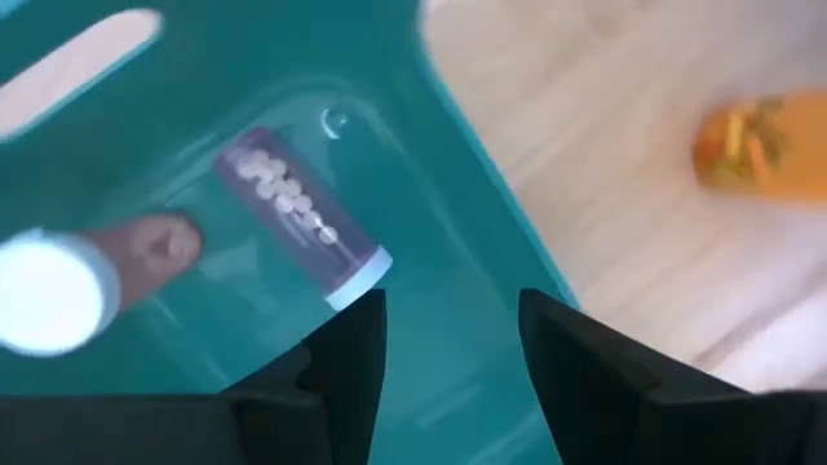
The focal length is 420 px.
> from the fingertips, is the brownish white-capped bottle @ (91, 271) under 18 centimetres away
Yes
